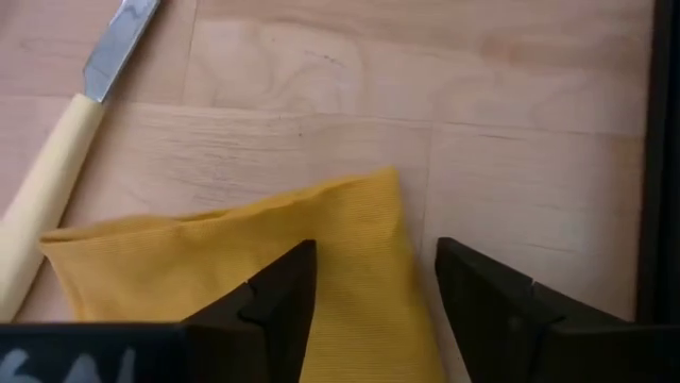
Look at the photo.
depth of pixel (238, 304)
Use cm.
~6.3 centimeters

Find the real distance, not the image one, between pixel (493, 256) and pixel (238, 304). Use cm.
~6.7 centimeters

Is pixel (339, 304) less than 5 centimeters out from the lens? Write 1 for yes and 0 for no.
0

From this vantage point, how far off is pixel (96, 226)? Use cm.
~11.0 centimeters

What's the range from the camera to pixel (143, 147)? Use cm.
~11.0 centimeters

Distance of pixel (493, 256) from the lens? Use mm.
~92 millimeters

